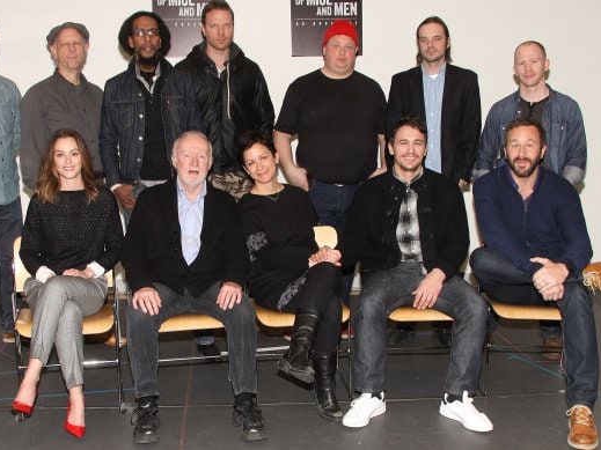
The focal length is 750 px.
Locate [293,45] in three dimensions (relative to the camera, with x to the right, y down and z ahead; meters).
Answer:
(-0.06, -1.45, 6.07)

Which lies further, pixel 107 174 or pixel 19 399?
pixel 107 174

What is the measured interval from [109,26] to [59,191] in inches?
94.8

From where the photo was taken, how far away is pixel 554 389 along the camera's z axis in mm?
4186

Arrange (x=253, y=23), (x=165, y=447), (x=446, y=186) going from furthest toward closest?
(x=253, y=23), (x=446, y=186), (x=165, y=447)

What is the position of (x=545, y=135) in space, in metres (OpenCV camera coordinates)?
(1.44, -0.52, 4.43)

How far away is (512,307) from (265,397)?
1.40 meters

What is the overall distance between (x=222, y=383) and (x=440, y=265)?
1407 mm

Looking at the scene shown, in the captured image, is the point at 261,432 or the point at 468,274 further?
the point at 468,274

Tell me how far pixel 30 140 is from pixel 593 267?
3.30m

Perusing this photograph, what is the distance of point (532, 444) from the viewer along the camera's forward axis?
347 centimetres

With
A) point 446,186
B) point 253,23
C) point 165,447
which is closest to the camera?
point 165,447

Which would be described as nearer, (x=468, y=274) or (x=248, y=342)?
(x=248, y=342)

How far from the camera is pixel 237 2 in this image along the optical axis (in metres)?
5.98

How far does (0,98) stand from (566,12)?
4.46m

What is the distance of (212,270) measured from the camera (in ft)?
12.8

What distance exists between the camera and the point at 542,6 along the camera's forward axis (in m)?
6.19

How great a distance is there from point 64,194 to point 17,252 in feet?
1.29

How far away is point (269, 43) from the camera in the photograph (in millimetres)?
6066

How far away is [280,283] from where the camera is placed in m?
3.93

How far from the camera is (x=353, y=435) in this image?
11.7 feet

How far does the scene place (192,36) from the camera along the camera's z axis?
19.4 feet

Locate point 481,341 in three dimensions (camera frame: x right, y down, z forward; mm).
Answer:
(895, 580, 3738)
